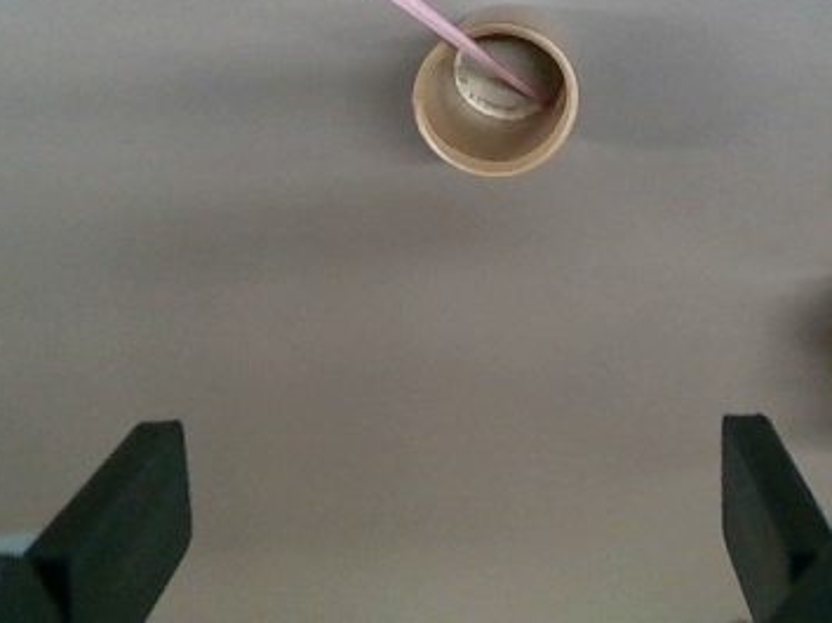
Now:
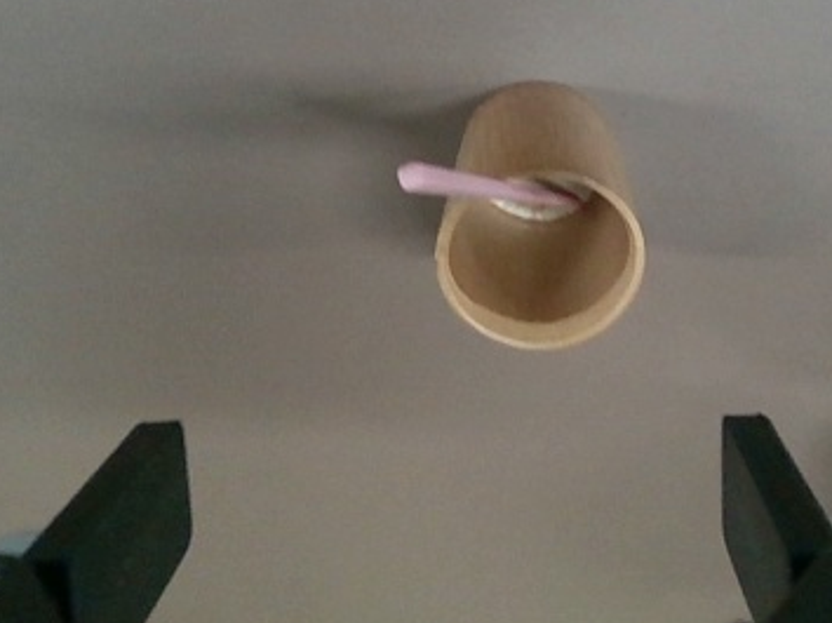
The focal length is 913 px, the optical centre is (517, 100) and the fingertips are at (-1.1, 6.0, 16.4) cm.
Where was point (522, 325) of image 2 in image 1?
[487, 162]
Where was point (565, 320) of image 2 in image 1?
[520, 158]
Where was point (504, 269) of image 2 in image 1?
[474, 138]
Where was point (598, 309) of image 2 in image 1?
[544, 146]
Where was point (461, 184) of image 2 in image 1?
[426, 13]
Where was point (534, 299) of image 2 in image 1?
[497, 152]
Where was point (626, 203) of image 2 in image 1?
[567, 60]
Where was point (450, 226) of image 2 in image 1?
[424, 78]
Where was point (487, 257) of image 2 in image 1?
[459, 128]
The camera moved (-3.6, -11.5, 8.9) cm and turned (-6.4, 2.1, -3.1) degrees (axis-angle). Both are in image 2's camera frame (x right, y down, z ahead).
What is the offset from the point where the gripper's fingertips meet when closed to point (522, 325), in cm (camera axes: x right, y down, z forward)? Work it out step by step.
Match in image 1: (487, 162)
Lens distortion: small
Without the rotation = (487, 162) rotated by (6.4, -2.1, 3.1) degrees = (453, 57)
Disparity in y = 57 - 325 = -268 px
Pixels from centre = 57 - 100 = -43 px
Depth = (focal length * move down - pixels from centre * move ahead) / disparity = (913 * (-11.5) - (-43) * 8.9) / (-268) = (-10499.5 - (-382.7)) / (-268) = -10116.8 / (-268) = 37.7 cm
Right of the camera = (x - centre x) * depth / focal length = (522 - 517) * 37.7 / 913 = 0.2 cm
Down from the camera = (y - centre y) * depth / focal length = (325 - 100) * 37.7 / 913 = 9.3 cm
From the fingertips = (right, down, depth) - fingertips = (0.2, 9.3, 37.7) - (-1.1, 6.0, 16.4) = (1.3, 3.3, 21.3) cm
Would closing now pinch that exact spot? no
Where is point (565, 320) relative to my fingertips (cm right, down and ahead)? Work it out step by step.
Match in image 1: (520, 158)
Lens distortion: small
Without the rotation = (520, 158) rotated by (6.4, -2.1, 3.1) degrees = (486, 55)
Disparity in y = 55 - 320 = -265 px
Pixels from centre = 55 - 100 = -45 px
Depth = (focal length * move down - pixels from centre * move ahead) / disparity = (913 * (-11.5) - (-45) * 8.9) / (-265) = (-10499.5 - (-400.5)) / (-265) = -10099 / (-265) = 38.1 cm
Right of the camera = (x - centre x) * depth / focal length = (565 - 517) * 38.1 / 913 = 2.0 cm
Down from the camera = (y - centre y) * depth / focal length = (320 - 100) * 38.1 / 913 = 9.2 cm
From the fingertips = (right, down, depth) - fingertips = (2.0, 9.2, 38.1) - (-1.1, 6.0, 16.4) = (3.1, 3.2, 21.7) cm
Would closing now pinch that exact spot? no
